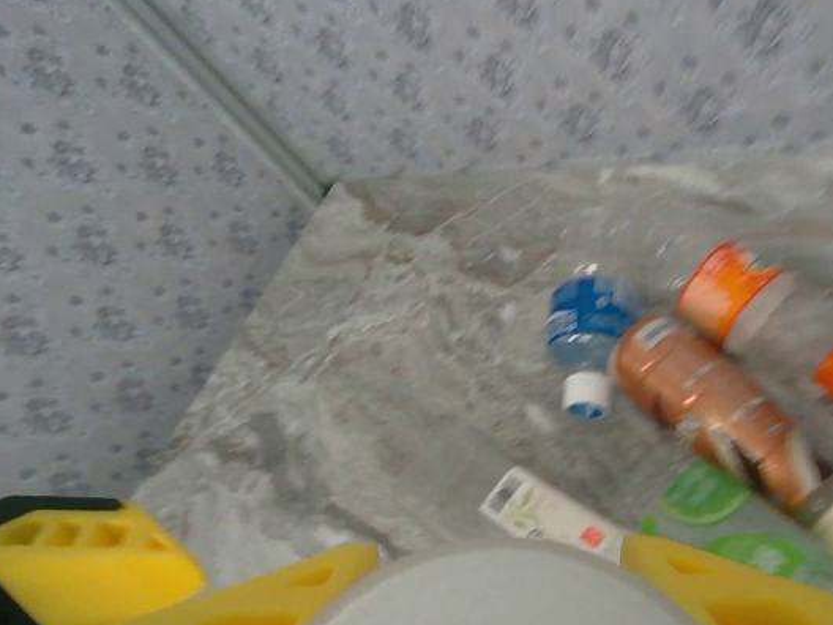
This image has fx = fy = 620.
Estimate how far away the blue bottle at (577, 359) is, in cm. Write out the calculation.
Physical span ≈ 9.3 cm
Endpoints: (563, 405), (604, 276)
Span in pixels = √((604 − 563)² + (405 − 276)²) = 135 px
Depth = focal length × physical span / span in pixels = 620 × 9.3 / 135 = 42.7 cm
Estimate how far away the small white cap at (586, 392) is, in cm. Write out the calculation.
Physical span ≈ 3.1 cm
Endpoints: (586, 371), (586, 417)
Span in pixels = 417 − 371 = 46 px
Depth = focal length × physical span / span in pixels = 620 × 3.1 / 46 = 41.8 cm
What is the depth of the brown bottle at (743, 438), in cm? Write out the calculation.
Physical span ≈ 4.4 cm
Endpoints: (722, 466), (772, 403)
Span in pixels = √((772 − 722)² + (466 − 403)²) = 80 px
Depth = focal length × physical span / span in pixels = 620 × 4.4 / 80 = 34.1 cm
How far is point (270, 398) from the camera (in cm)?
62.9
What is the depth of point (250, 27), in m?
0.645
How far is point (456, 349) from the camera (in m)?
0.540
